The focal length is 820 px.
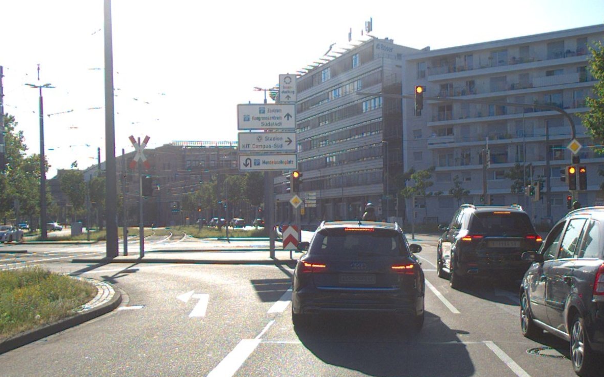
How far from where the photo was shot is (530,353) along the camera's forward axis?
8992mm

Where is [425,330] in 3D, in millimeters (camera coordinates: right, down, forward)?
(1641, 1812, 10825)

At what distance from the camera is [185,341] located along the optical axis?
34.6ft

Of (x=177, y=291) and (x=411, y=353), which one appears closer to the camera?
(x=411, y=353)

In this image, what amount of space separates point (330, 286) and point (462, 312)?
356 cm

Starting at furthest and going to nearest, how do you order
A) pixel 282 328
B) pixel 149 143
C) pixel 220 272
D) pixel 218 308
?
pixel 149 143
pixel 220 272
pixel 218 308
pixel 282 328

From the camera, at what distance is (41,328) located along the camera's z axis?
1173 cm

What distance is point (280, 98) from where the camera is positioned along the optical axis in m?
28.2

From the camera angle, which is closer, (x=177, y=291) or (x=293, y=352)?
(x=293, y=352)

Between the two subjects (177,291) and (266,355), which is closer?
(266,355)

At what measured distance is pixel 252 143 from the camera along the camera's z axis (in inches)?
1110

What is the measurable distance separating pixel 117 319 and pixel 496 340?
6.30 metres

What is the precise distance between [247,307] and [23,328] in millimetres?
3892

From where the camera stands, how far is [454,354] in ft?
29.8

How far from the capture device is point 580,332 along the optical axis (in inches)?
315

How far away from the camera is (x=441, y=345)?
9645 millimetres

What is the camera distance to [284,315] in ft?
41.7

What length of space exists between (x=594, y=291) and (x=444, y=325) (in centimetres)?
435

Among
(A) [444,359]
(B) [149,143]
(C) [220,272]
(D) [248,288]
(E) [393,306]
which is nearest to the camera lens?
(A) [444,359]

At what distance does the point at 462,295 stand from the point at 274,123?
44.3 ft

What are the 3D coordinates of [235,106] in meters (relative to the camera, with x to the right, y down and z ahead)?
(-2.21, -2.62, 28.12)

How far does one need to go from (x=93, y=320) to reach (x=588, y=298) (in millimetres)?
8600

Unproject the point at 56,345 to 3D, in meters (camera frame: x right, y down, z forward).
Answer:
(-3.10, 1.91, 10.71)
